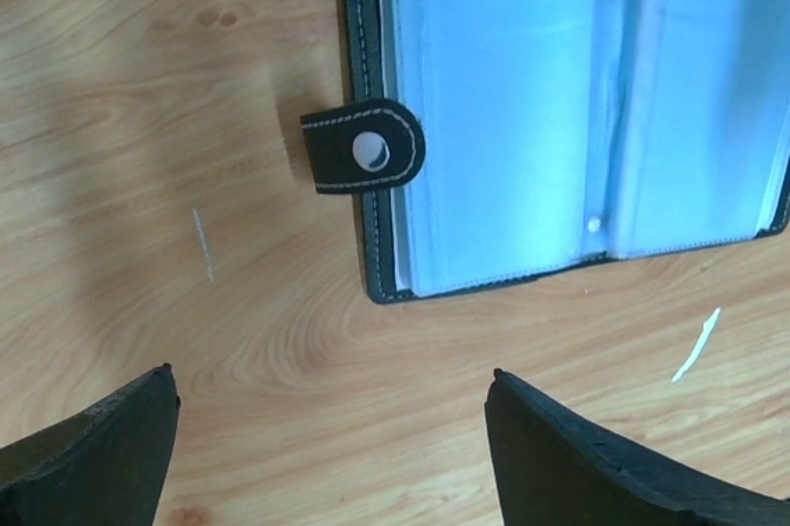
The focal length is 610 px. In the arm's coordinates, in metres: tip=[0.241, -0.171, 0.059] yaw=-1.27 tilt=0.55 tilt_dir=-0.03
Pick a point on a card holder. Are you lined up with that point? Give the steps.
Card holder: at (485, 219)
Where the gripper would land: (301, 310)
Gap right in the image ≈ 0.055 m
Gap up in the image ≈ 0.031 m
Image right, in the arm's axes = (cos(yaw), sin(yaw)) = (cos(-1.27), sin(-1.27)) = (0.296, -0.955)
Image up, in the arm's axes = (-sin(yaw), cos(yaw)) = (0.955, 0.296)
Move = gap right * image right + gap up * image up = 0.055 * (0.296, -0.955) + 0.031 * (0.955, 0.296) = (0.046, -0.043) m
New position = tip + move = (0.241, -0.171) + (0.046, -0.043) = (0.287, -0.214) m
Length of the move = sqrt(0.046^2 + (-0.043)^2) = 0.063 m
Lined up (within 0.02 m)? 0.063 >= 0.02, so no
